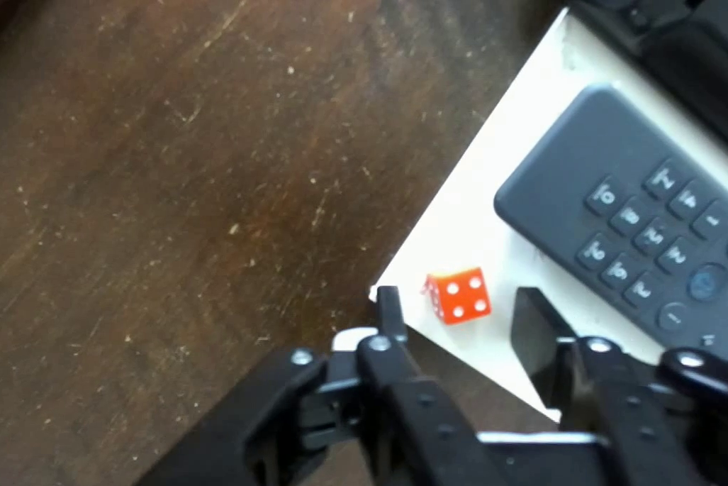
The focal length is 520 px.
- How far off is the dark grey remote from whoever took this picture, in inches? No need to be exact.
- 6 inches
